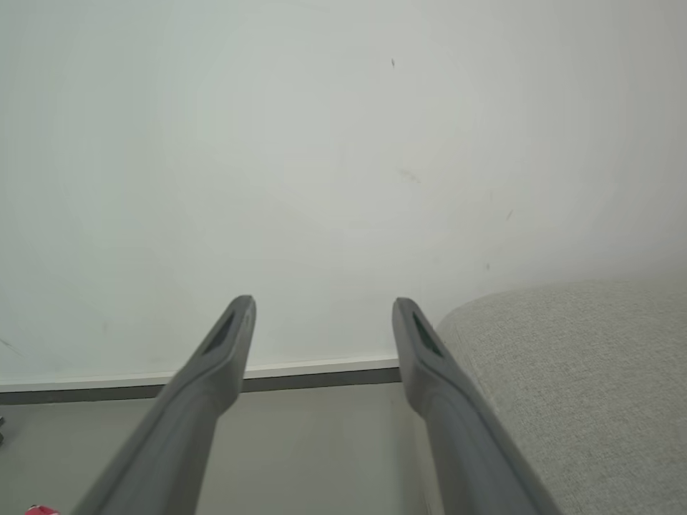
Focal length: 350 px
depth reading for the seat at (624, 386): 24.4 cm
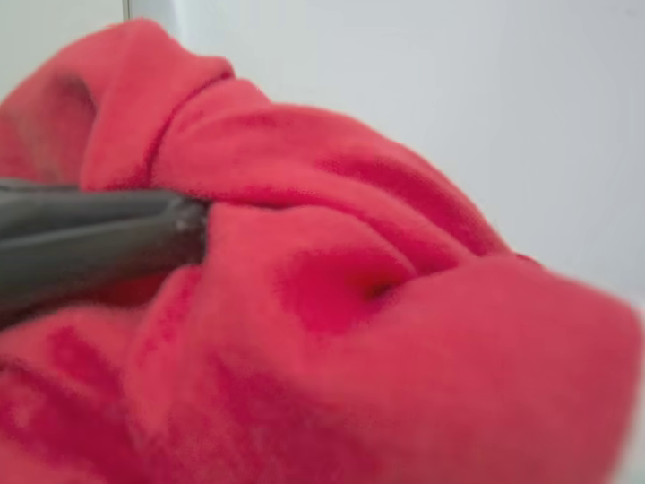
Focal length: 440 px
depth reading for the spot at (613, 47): 49.0 cm
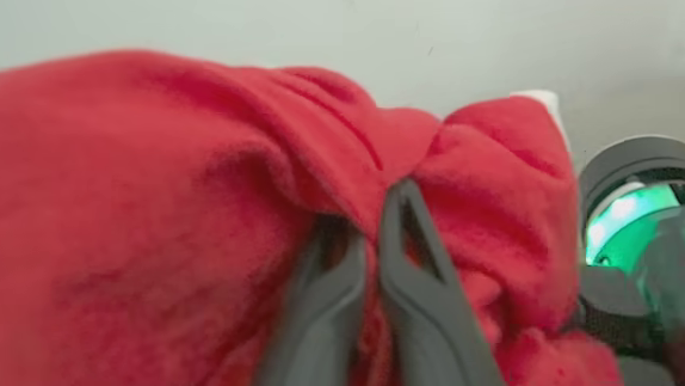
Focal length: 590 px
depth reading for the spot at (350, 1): 71.9 cm
